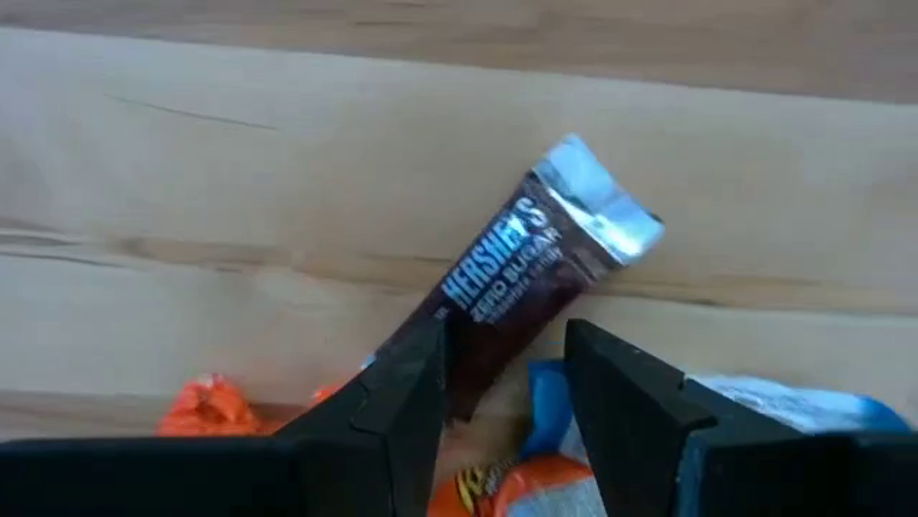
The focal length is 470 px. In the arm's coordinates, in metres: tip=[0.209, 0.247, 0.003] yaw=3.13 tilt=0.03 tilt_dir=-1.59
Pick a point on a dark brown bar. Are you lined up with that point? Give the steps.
Dark brown bar: at (524, 293)
Spot straight below the gripper: (514, 339)
Error right in the picture ≈ 0.002 m
Error up in the picture ≈ 0.013 m
Picture right, in the arm's axes = (cos(yaw), sin(yaw)) = (cos(3.13), sin(3.13)) = (-1.000, 0.012)
Picture up, in the arm's axes = (-sin(yaw), cos(yaw)) = (-0.012, -1.000)
Move = error right × picture right + error up × picture up = 0.002 × (-1.000, 0.012) + 0.013 × (-0.012, -1.000) = (-0.002, -0.013) m
New position = tip + move = (0.209, 0.247) + (-0.002, -0.013) = (0.207, 0.234) m
Distance to move = √((-0.002)² + (-0.013)²) = 0.013 m
Lined up (within 0.02 m)? 0.013 < 0.02, so yes
